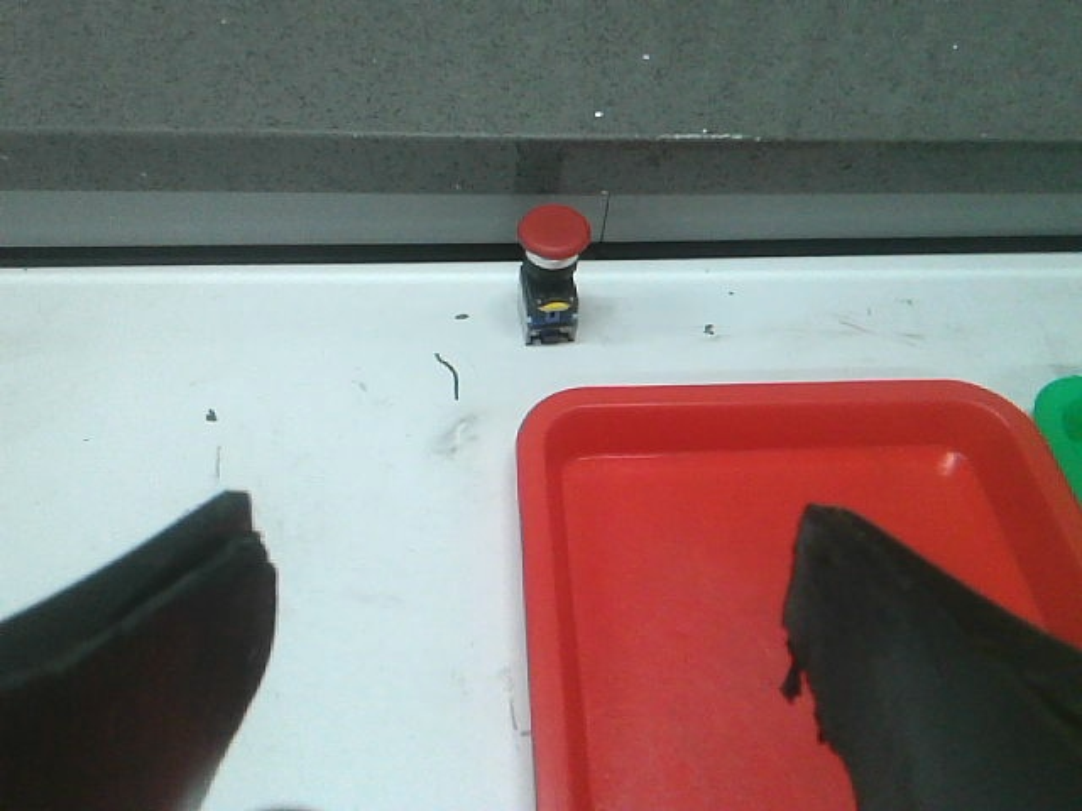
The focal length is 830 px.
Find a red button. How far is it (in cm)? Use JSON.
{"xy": [553, 232], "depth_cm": 42.9}
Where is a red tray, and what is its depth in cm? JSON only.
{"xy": [663, 497], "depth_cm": 41.5}
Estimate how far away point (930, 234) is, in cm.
54.5
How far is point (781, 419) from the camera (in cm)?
42.5
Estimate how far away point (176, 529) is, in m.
0.090
